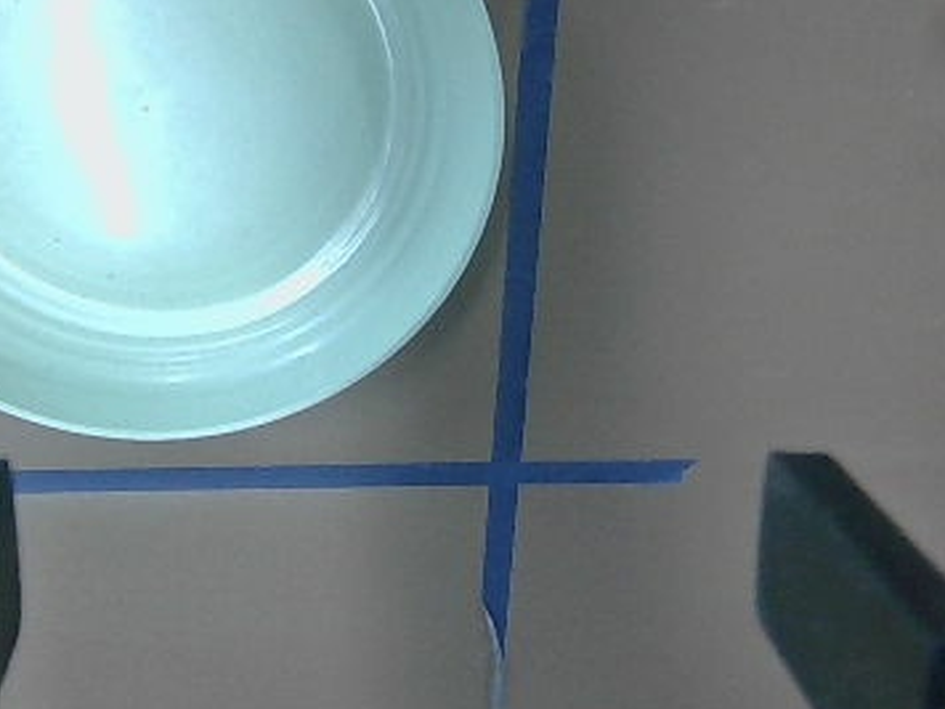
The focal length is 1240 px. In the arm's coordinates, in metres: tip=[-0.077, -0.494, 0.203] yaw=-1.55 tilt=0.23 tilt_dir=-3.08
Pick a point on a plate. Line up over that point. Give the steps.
Plate: pixel (131, 65)
Where the gripper would land: (344, 20)
Offset right in the picture ≈ -0.059 m
Offset up in the picture ≈ -0.012 m
Picture right, in the arm's axes = (cos(yaw), sin(yaw)) = (cos(-1.55), sin(-1.55)) = (0.021, -1.000)
Picture up, in the arm's axes = (-sin(yaw), cos(yaw)) = (1.000, 0.021)
Move = offset right · picture right + offset up · picture up = -0.059 · (0.021, -1.000) + (-0.012) · (1.000, 0.021) = (-0.013, 0.059) m
Target = tip + move = (-0.077, -0.494) + (-0.013, 0.059) = (-0.090, -0.435) m
Distance to move = √((-0.013)² + 0.059²) = 0.060 m
Lined up before the move (within 0.02 m)? 0.060 ≥ 0.02, so no
